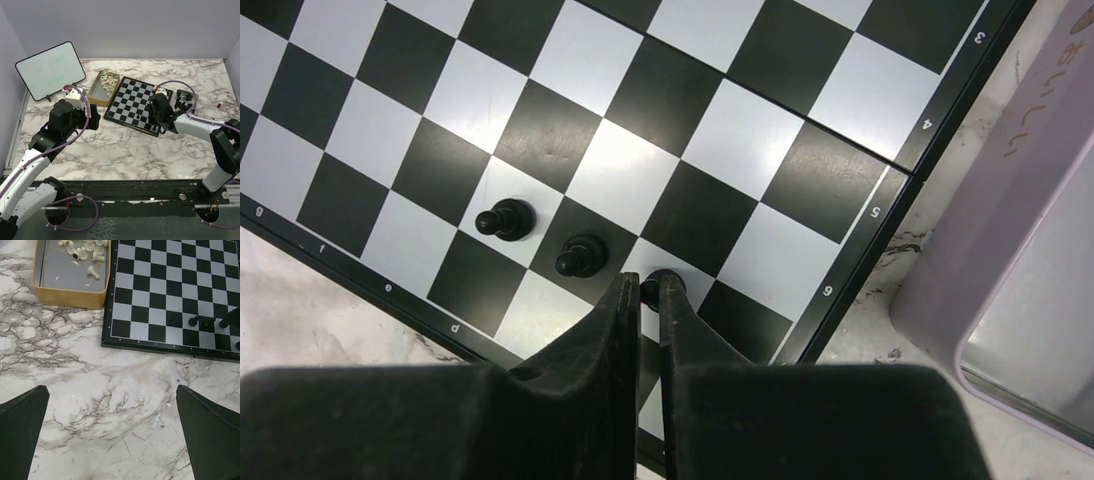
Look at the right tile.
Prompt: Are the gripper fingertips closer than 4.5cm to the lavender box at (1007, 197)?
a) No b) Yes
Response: a) No

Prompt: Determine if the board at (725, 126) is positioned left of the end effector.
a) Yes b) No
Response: b) No

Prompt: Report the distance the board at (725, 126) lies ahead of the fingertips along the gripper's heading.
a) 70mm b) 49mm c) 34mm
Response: b) 49mm

